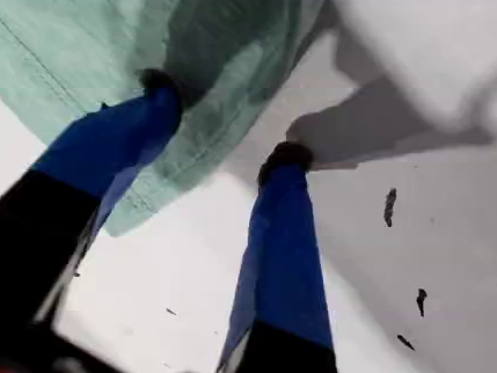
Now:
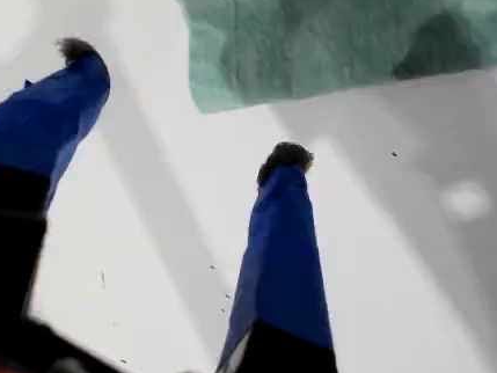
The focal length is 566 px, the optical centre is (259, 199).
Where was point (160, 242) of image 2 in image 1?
out of view
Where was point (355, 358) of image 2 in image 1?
[121, 248]
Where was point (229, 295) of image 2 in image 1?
out of view
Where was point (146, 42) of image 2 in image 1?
out of view
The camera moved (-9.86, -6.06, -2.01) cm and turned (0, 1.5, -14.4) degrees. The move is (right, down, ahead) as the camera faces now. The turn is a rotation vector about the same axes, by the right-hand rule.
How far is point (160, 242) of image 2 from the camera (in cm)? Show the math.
In image 1: out of view, so can't triangulate
Estimated depth ≈ 26.0 cm
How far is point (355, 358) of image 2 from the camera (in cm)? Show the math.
In image 1: (121, 248)
Lens distortion: small
Corrected for the turn = (121, 248) rotated by (0, -1.5, 14.4) degrees = (97, 210)
Disparity in x = 97 - 355 = -258 px
Pixels from centre = 97 - 259 = -162 px
Depth = (focal length · move right - pixels from centre · move ahead) / disparity = (566 · (-9.86) - (-162) · (-2.01)) / (-258) = (-5580.76 - 325.62) / (-258) = -5906.38 / (-258) = 22.9 cm
